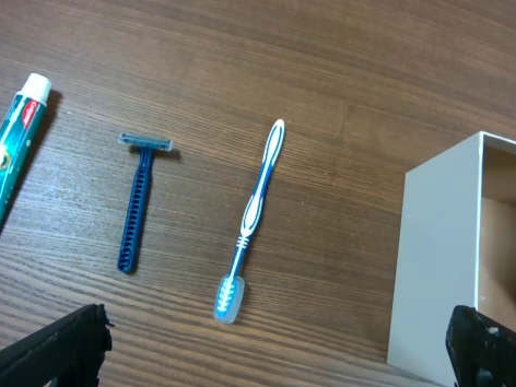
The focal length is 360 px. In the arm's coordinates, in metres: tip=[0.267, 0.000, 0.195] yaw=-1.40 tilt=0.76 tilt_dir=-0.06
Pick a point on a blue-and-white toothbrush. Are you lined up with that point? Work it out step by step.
Blue-and-white toothbrush: pixel (231, 289)
Going straight down, the gripper lands at: (225, 306)
Gap right in the image ≈ 0.003 m
Gap up in the image ≈ 0.013 m
Image right, in the arm's axes = (cos(yaw), sin(yaw)) = (cos(-1.40), sin(-1.40)) = (0.170, -0.985)
Image up, in the arm's axes = (-sin(yaw), cos(yaw)) = (0.985, 0.170)
Move = gap right · image right + gap up · image up = 0.003 · (0.170, -0.985) + 0.013 · (0.985, 0.170) = (0.013, -0.001) m
New position = tip + move = (0.267, 0.000) + (0.013, -0.001) = (0.280, -0.001) m
Length of the move = √(0.013² + (-0.001)²) = 0.013 m
Lined up (within 0.02 m)? 0.013 < 0.02, so yes
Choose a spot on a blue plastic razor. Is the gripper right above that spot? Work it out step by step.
Blue plastic razor: pixel (145, 143)
Going straight down, the gripper lands at: (225, 306)
Gap right in the image ≈ -0.072 m
Gap up in the image ≈ 0.130 m
Image right, in the arm's axes = (cos(yaw), sin(yaw)) = (cos(-1.40), sin(-1.40)) = (0.170, -0.985)
Image up, in the arm's axes = (-sin(yaw), cos(yaw)) = (0.985, 0.170)
Move = gap right · image right + gap up · image up = -0.072 · (0.170, -0.985) + 0.130 · (0.985, 0.170) = (0.116, 0.093) m
New position = tip + move = (0.267, 0.000) + (0.116, 0.093) = (0.383, 0.093) m
Length of the move = √(0.116² + 0.093²) = 0.149 m
Lined up (within 0.02 m)? 0.149 ≥ 0.02, so no
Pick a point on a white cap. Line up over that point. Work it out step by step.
White cap: pixel (36, 86)
Going straight down, the gripper lands at: (225, 306)
Gap right in the image ≈ -0.161 m
Gap up in the image ≈ 0.169 m
Image right, in the arm's axes = (cos(yaw), sin(yaw)) = (cos(-1.40), sin(-1.40)) = (0.170, -0.985)
Image up, in the arm's axes = (-sin(yaw), cos(yaw)) = (0.985, 0.170)
Move = gap right · image right + gap up · image up = -0.161 · (0.170, -0.985) + 0.169 · (0.985, 0.170) = (0.139, 0.187) m
New position = tip + move = (0.267, 0.000) + (0.139, 0.187) = (0.406, 0.187) m
Length of the move = √(0.139² + 0.187²) = 0.233 m
Lined up to begin with (within 0.02 m)? 0.233 ≥ 0.02, so no
